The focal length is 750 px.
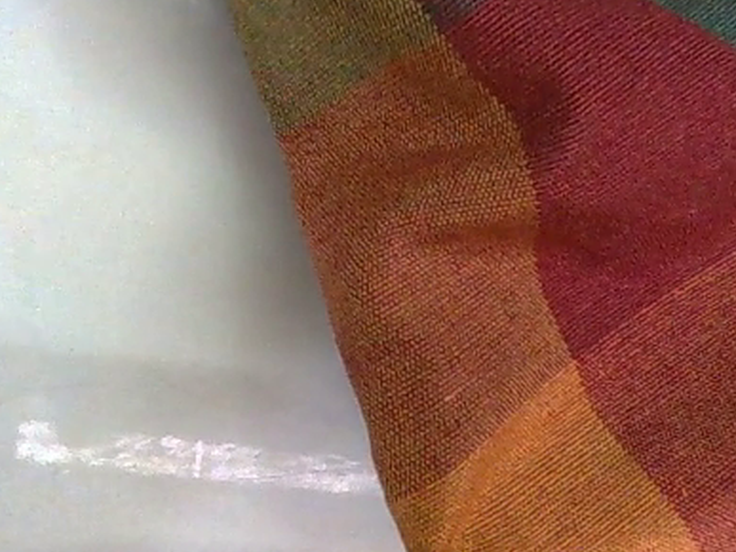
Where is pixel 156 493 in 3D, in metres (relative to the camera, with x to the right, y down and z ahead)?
(-0.036, 0.037, 0.126)

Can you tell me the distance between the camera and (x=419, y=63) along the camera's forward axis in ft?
0.352

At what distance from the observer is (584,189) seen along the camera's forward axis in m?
0.114

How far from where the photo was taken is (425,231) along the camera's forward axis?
10.9 centimetres

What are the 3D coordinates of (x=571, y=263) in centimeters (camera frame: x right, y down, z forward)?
(3.3, -0.2, 12.0)

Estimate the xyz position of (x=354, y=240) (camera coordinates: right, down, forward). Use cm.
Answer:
(-0.2, -0.5, 10.8)

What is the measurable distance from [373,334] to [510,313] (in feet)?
0.075

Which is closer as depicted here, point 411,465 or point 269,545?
point 411,465

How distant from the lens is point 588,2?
4.29 inches

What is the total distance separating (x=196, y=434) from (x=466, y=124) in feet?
0.218

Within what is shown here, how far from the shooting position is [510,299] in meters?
0.114

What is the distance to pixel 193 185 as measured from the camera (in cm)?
11.6

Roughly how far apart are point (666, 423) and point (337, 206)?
0.218 ft

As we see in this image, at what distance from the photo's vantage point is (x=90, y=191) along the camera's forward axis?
0.113 meters

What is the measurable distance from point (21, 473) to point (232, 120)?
6.5 centimetres

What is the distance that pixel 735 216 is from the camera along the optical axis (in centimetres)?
12.4

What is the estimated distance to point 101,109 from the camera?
0.110 meters

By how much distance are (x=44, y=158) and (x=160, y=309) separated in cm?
2.7
